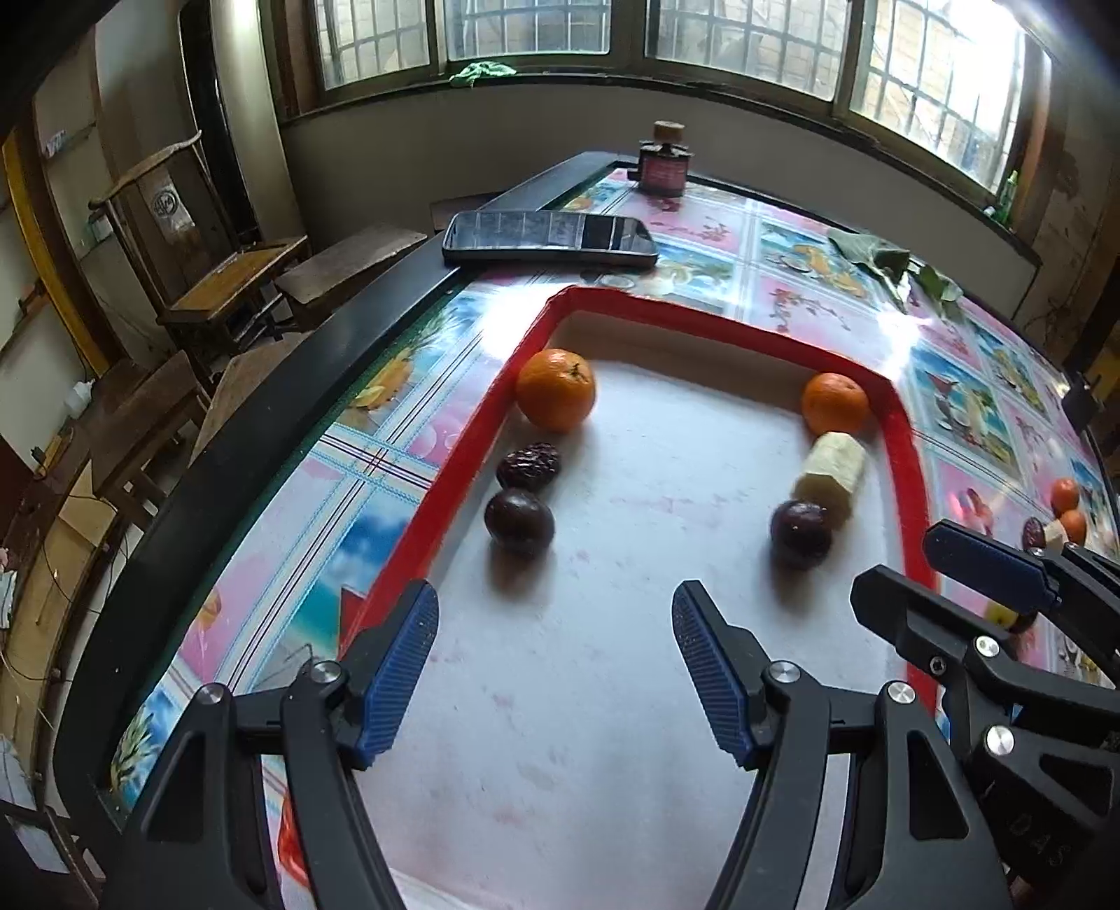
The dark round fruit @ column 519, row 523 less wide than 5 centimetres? Yes
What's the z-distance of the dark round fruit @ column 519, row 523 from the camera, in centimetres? About 15.2 centimetres
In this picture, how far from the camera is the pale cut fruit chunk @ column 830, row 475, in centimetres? About 15.2 centimetres
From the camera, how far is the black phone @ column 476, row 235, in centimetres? About 29.6 centimetres
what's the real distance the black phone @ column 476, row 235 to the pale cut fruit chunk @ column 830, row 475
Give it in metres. About 0.293 metres
